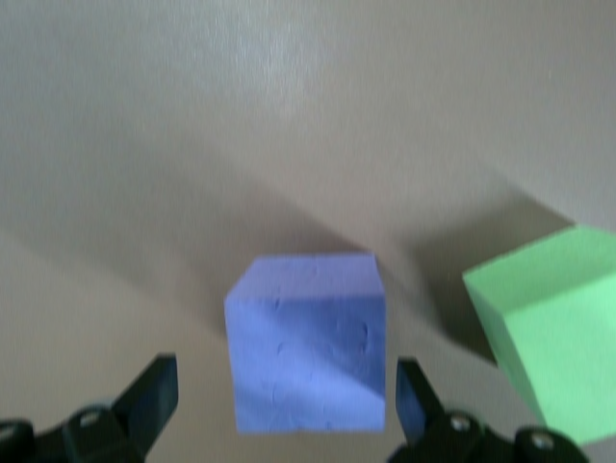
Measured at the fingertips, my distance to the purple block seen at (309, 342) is 3.1 centimeters.
